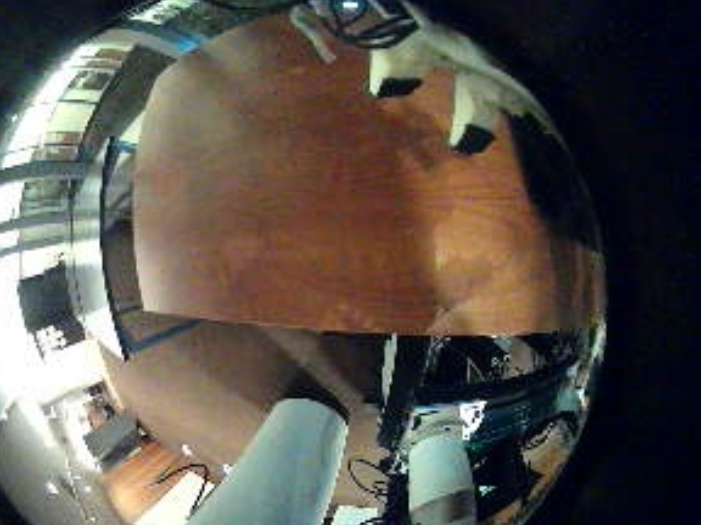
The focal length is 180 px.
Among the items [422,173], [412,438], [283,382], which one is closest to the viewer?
[422,173]

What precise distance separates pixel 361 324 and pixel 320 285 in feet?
0.175

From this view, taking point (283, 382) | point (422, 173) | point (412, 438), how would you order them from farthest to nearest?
point (283, 382), point (412, 438), point (422, 173)

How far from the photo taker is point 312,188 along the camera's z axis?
16.5 centimetres

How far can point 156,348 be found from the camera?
0.996 meters

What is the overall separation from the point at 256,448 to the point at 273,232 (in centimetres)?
96.1

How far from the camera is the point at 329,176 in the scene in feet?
0.539

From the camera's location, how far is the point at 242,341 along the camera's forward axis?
37.47 inches

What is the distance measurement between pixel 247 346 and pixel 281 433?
1.971 feet

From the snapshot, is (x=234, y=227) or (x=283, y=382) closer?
(x=234, y=227)

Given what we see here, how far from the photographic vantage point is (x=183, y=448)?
42.56 inches

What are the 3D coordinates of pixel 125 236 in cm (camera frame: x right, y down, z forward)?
(-220.6, -45.2, 94.4)

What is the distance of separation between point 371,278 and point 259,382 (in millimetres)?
1290

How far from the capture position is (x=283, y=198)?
16.6 centimetres

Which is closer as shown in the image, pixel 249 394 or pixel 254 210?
pixel 254 210

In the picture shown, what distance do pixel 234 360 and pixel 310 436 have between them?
2.466ft

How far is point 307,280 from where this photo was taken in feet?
0.552

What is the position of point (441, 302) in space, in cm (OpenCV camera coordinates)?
(8.4, 3.2, 16.4)

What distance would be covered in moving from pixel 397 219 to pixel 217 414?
2.066 m

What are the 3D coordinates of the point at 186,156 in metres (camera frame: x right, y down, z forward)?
(-0.201, -0.164, 0.168)

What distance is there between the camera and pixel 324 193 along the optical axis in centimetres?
16.5

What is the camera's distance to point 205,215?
0.170 meters

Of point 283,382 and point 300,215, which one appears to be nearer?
point 300,215
